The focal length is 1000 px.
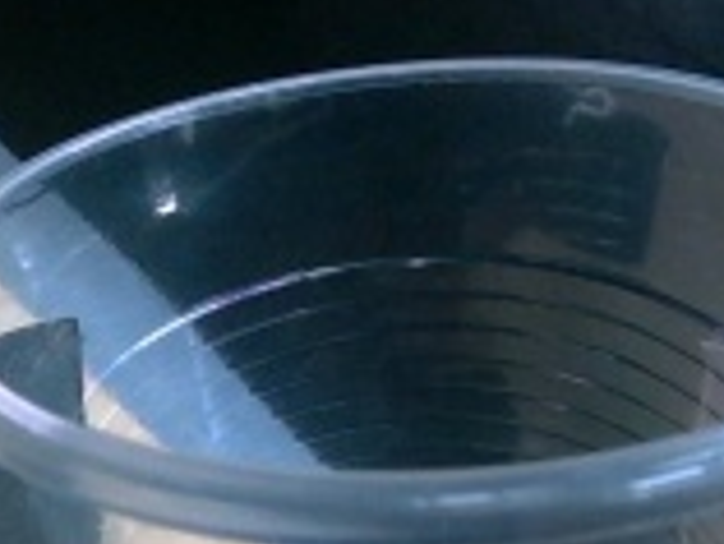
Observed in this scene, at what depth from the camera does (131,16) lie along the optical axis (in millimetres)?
1256

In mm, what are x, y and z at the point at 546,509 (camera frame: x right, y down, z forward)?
(10, 13, 55)

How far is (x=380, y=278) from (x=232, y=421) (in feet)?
0.091

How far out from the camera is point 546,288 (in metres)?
0.127

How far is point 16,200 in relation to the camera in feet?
0.297

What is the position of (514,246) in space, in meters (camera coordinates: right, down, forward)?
(0.019, -0.003, 0.128)

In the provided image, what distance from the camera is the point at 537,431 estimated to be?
0.134 m

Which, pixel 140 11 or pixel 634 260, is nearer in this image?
pixel 634 260

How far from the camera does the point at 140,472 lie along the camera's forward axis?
5.9 centimetres

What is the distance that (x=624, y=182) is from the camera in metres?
0.113

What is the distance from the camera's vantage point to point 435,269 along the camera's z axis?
13.5 centimetres

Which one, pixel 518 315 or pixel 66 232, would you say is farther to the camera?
pixel 518 315

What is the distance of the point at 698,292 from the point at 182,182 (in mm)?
57

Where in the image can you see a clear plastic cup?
[431, 504]

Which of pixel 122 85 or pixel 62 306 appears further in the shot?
pixel 122 85

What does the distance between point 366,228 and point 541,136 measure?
0.026 meters

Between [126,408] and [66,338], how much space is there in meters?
0.017

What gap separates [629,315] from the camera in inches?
4.63
